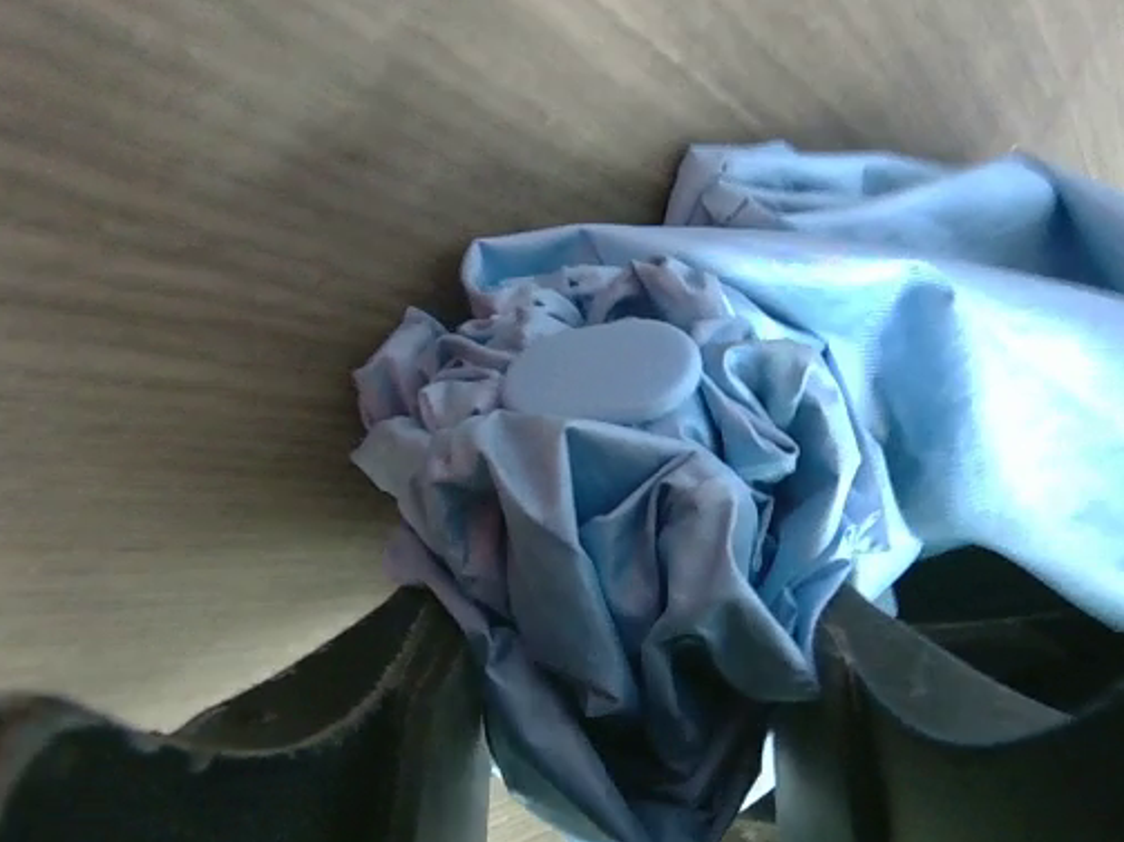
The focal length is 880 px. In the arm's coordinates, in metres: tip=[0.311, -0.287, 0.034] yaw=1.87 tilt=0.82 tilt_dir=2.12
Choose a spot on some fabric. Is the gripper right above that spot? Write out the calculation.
Fabric: at (995, 353)
Spot straight below the gripper: (536, 482)
Gap right in the image ≈ 0.049 m
Gap up in the image ≈ 0.032 m
Image right, in the arm's axes = (cos(yaw), sin(yaw)) = (cos(1.87), sin(1.87)) = (-0.295, 0.956)
Image up, in the arm's axes = (-sin(yaw), cos(yaw)) = (-0.956, -0.295)
Move = gap right · image right + gap up · image up = 0.049 · (-0.295, 0.956) + 0.032 · (-0.956, -0.295) = (-0.045, 0.037) m
Target = tip + move = (0.311, -0.287) + (-0.045, 0.037) = (0.266, -0.250) m
Length of the move = √((-0.045)² + 0.037²) = 0.058 m
Lined up (within 0.02 m)? 0.058 ≥ 0.02, so no
